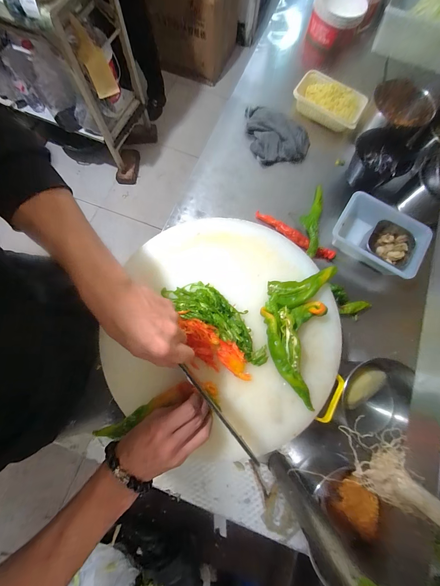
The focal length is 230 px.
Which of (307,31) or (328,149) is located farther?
(307,31)

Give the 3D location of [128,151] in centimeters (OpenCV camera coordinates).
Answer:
(-61.4, -94.9, 153.4)

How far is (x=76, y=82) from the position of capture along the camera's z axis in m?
1.042

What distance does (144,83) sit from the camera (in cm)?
139.0

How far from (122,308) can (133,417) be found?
0.195 meters

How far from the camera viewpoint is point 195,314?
0.393 m

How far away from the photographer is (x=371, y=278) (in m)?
0.587

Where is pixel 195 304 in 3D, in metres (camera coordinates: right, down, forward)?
(-0.043, 0.021, 0.401)

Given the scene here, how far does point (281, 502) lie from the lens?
0.440 meters

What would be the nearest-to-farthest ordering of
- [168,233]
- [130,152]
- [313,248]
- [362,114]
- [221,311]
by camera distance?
[221,311], [168,233], [313,248], [362,114], [130,152]

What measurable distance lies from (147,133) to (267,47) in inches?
39.38

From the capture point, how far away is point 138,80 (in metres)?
1.290

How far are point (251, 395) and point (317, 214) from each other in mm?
465

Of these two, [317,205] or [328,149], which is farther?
[328,149]

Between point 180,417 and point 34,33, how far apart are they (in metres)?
1.537

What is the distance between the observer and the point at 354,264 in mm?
589

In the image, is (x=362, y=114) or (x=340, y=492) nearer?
(x=340, y=492)

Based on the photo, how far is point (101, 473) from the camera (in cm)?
27.9

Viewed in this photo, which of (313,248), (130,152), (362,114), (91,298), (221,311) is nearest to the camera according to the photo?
(91,298)

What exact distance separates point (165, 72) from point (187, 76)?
0.162 metres

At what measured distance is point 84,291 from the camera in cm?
25.3

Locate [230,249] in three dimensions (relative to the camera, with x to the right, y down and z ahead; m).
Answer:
(0.022, -0.087, 0.453)

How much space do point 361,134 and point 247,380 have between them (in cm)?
69.5
